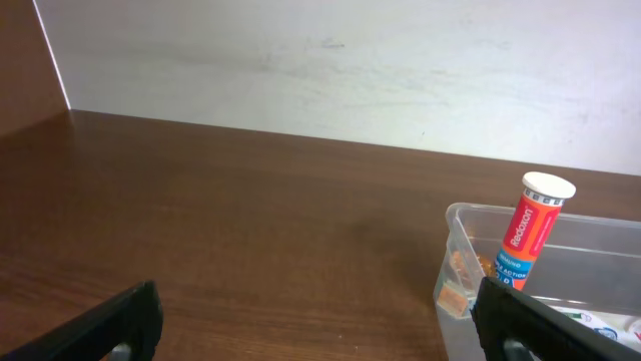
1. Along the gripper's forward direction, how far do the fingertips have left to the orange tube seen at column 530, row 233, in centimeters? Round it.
Looks like 14 centimeters.
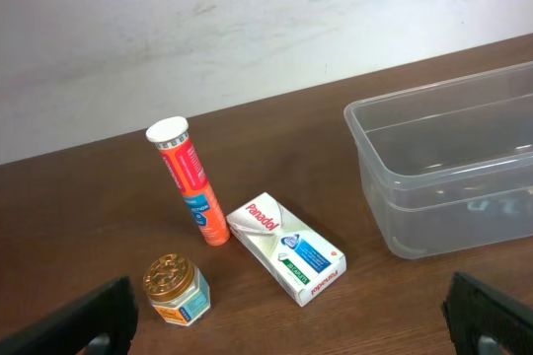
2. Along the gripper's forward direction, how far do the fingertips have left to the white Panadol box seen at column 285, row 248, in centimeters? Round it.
Looks like 15 centimeters.
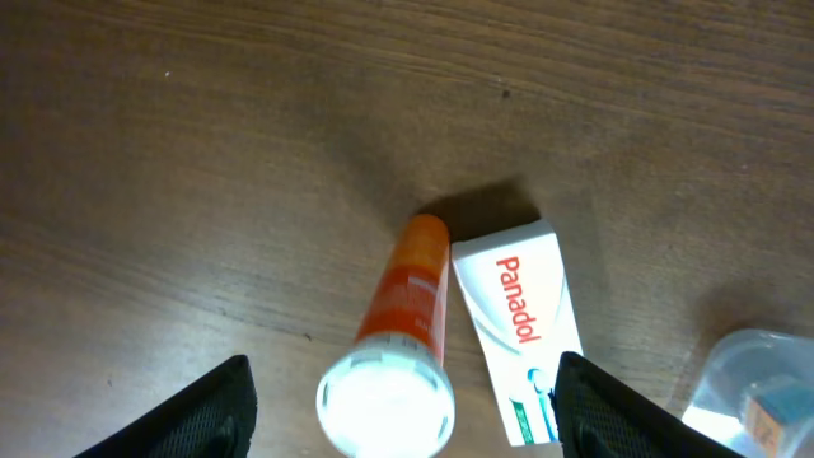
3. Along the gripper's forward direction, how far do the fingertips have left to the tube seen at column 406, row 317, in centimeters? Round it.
Looks like 2 centimeters.
